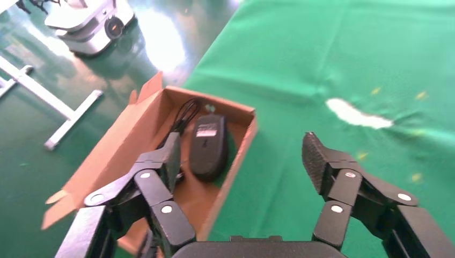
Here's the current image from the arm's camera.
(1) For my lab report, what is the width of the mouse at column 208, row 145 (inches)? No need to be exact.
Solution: 2
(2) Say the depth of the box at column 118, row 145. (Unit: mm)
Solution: 375
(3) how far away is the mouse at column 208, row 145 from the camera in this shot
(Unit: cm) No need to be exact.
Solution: 34
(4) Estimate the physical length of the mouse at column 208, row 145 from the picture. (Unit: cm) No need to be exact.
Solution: 10
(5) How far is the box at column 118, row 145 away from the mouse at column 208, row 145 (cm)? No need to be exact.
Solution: 15
